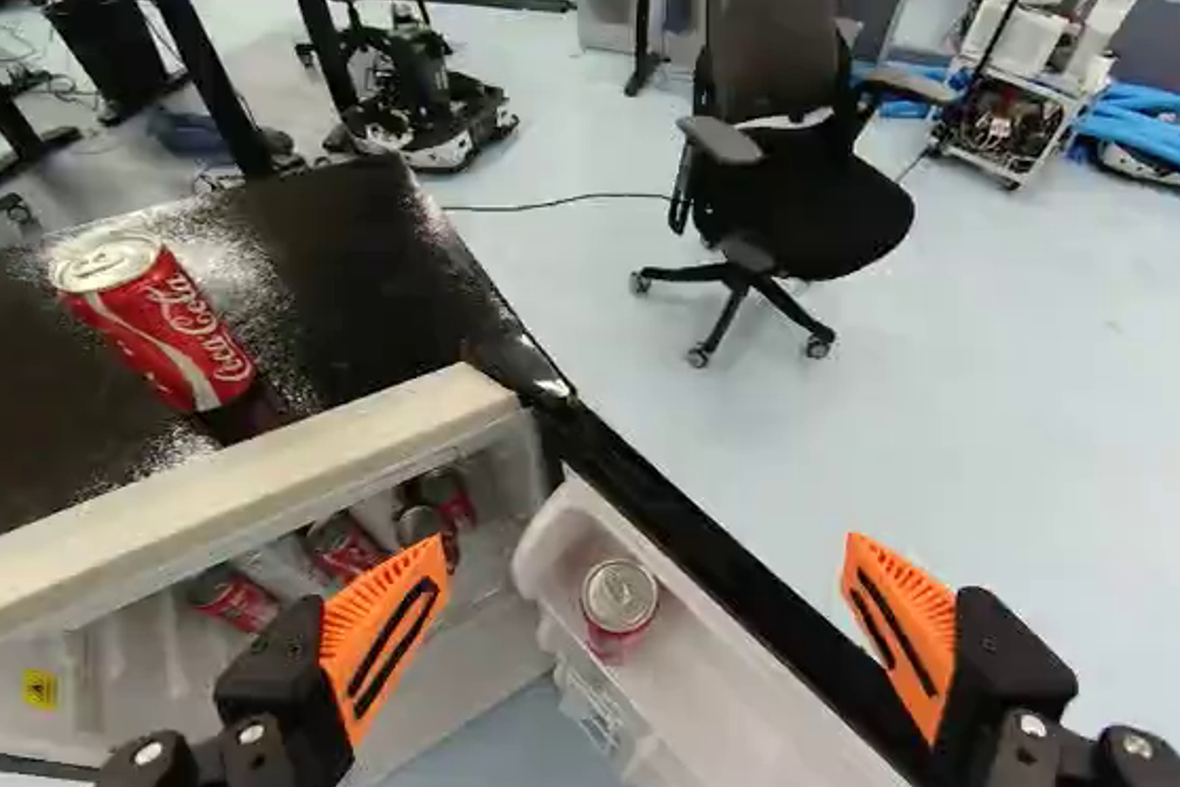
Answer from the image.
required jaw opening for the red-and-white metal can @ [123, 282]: 6 centimetres.
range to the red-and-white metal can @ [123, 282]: 26 centimetres.
